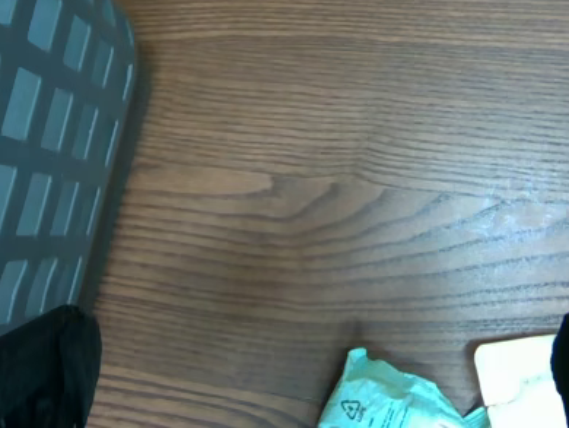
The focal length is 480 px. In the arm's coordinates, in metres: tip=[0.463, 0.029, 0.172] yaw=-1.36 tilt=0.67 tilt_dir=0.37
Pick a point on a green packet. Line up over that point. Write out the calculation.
Green packet: pixel (384, 398)
Spot straight below the gripper: (357, 288)
Error right in the image ≈ 0.015 m
Error up in the image ≈ -0.051 m
Image right, in the arm's axes = (cos(yaw), sin(yaw)) = (cos(-1.36), sin(-1.36)) = (0.209, -0.978)
Image up, in the arm's axes = (-sin(yaw), cos(yaw)) = (0.978, 0.209)
Move = error right · image right + error up · image up = 0.015 · (0.209, -0.978) + (-0.051) · (0.978, 0.209) = (-0.047, -0.025) m
New position = tip + move = (0.463, 0.029) + (-0.047, -0.025) = (0.416, 0.004) m
Length of the move = √((-0.047)² + (-0.025)²) = 0.053 m
Lined up to begin with (within 0.02 m)? 0.053 ≥ 0.02, so no
